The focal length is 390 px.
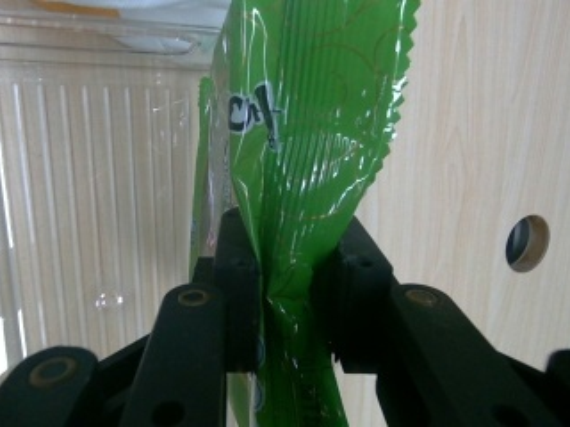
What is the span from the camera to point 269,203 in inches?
3.06

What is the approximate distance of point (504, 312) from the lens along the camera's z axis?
1.119ft

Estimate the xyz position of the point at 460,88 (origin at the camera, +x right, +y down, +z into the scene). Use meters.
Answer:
(0.121, -0.088, 0.280)

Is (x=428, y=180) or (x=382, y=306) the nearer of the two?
(x=382, y=306)

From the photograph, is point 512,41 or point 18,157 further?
point 512,41

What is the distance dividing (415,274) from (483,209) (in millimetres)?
75

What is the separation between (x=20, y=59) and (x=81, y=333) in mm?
148

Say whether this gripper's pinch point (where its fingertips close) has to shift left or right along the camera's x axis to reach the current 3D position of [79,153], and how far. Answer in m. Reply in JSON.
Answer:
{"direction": "left", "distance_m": 0.107}

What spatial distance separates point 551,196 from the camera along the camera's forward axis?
33.6cm

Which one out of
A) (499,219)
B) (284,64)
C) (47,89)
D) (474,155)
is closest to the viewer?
(284,64)

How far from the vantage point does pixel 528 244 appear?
0.339m

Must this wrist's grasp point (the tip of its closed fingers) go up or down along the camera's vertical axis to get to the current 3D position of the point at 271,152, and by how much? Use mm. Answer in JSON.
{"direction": "up", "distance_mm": 18}

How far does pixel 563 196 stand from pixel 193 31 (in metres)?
0.324

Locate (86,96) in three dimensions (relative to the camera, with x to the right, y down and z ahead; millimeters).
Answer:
(-102, -60, 190)

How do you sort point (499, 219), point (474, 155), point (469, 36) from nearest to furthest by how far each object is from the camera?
1. point (469, 36)
2. point (474, 155)
3. point (499, 219)

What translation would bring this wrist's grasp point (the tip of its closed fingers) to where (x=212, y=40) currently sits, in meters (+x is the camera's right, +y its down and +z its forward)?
(-0.039, -0.101, 0.095)

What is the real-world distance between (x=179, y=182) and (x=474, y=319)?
264 mm

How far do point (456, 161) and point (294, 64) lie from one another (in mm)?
252

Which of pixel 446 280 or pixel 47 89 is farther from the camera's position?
pixel 446 280

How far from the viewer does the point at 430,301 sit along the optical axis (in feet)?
0.244

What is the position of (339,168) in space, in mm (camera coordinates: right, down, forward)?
(10, -9, 75)

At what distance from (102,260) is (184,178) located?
0.065 m

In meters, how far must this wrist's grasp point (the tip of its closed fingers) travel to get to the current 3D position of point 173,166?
0.123

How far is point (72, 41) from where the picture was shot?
7.22 inches

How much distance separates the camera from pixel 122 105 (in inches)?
7.78

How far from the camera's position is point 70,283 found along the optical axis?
20.3 cm

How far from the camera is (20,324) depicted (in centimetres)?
19.7
